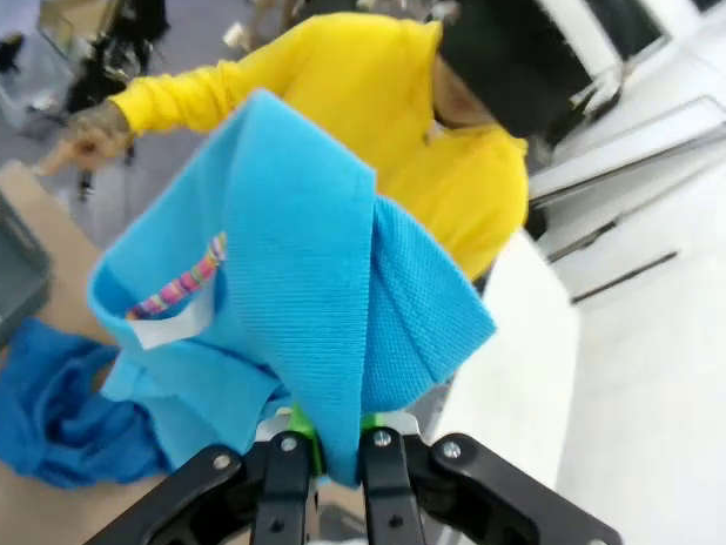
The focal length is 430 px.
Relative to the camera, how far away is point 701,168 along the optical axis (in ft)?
7.365

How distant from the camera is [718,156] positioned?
2178 mm

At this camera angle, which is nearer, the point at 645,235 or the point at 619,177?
the point at 645,235

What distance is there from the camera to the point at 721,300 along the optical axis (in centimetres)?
160.3

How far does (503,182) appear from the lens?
0.579m

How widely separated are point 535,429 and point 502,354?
284 mm

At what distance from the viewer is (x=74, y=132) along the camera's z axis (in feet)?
1.571

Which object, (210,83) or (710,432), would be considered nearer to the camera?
(210,83)

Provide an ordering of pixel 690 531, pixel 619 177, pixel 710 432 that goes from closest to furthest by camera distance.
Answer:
pixel 690 531
pixel 710 432
pixel 619 177

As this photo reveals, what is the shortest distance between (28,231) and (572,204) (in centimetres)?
363.5

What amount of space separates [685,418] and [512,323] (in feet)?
3.221

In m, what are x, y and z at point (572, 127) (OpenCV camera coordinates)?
(2.721, -1.895, 4.884)

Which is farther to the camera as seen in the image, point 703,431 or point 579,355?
point 579,355

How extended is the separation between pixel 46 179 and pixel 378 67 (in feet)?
5.440

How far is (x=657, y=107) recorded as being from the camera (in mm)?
3389

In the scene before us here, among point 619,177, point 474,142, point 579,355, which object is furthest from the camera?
point 619,177

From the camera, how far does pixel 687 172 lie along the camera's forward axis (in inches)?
92.23

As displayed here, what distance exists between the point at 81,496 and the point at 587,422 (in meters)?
2.129

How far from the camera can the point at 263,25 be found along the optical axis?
277.1 centimetres

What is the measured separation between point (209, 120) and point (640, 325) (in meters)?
2.319

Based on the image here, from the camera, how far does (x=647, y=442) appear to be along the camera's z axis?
1.476m

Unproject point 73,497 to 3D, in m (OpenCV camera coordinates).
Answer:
(-0.462, 0.356, 0.500)

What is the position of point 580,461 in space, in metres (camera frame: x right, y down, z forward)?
(1.039, 0.889, 1.711)
